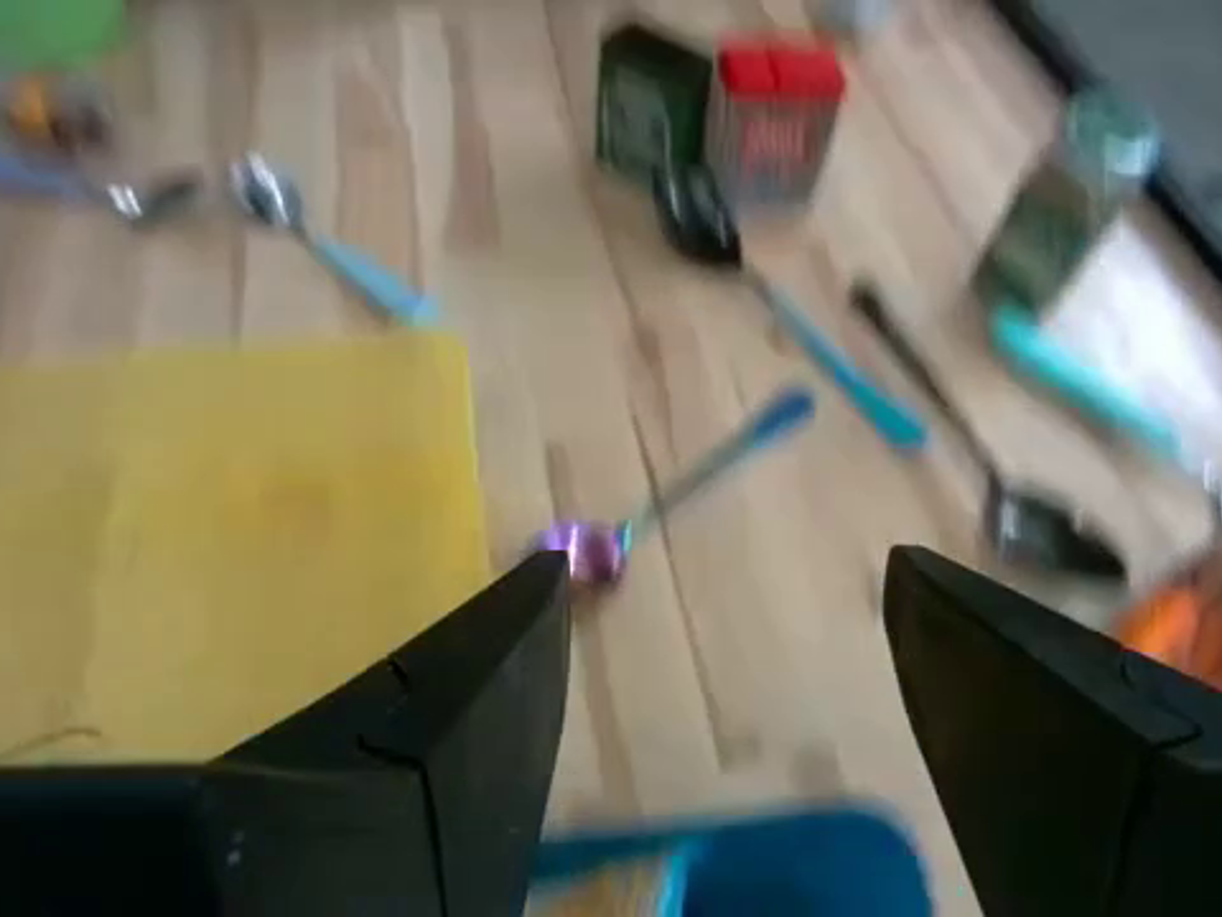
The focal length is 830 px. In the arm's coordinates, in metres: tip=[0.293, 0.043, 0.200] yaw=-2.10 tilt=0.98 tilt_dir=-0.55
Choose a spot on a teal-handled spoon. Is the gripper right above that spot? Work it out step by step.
Teal-handled spoon: at (596, 543)
Spot straight below the gripper: (678, 848)
Error right in the picture ≈ -0.032 m
Error up in the picture ≈ 0.118 m
Picture right, in the arm's axes = (cos(yaw), sin(yaw)) = (cos(-2.10), sin(-2.10)) = (-0.505, -0.863)
Picture up, in the arm's axes = (-sin(yaw), cos(yaw)) = (0.863, -0.505)
Move = error right × picture right + error up × picture up = -0.032 × (-0.505, -0.863) + 0.118 × (0.863, -0.505) = (0.118, -0.032) m
New position = tip + move = (0.293, 0.043) + (0.118, -0.032) = (0.411, 0.011) m
Length of the move = √(0.118² + (-0.032)²) = 0.122 m
Lined up (within 0.02 m)? 0.122 ≥ 0.02, so no
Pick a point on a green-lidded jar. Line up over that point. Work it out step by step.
Green-lidded jar: at (1093, 169)
Spot straight below the gripper: (678, 848)
Error right in the picture ≈ 0.183 m
Error up in the picture ≈ 0.273 m
Picture right, in the arm's axes = (cos(yaw), sin(yaw)) = (cos(-2.10), sin(-2.10)) = (-0.505, -0.863)
Picture up, in the arm's axes = (-sin(yaw), cos(yaw)) = (0.863, -0.505)
Move = error right × picture right + error up × picture up = 0.183 × (-0.505, -0.863) + 0.273 × (0.863, -0.505) = (0.143, -0.296) m
New position = tip + move = (0.293, 0.043) + (0.143, -0.296) = (0.436, -0.253) m
Length of the move = √(0.143² + (-0.296)²) = 0.329 m
Lined up before the move (within 0.02 m)? 0.329 ≥ 0.02, so no
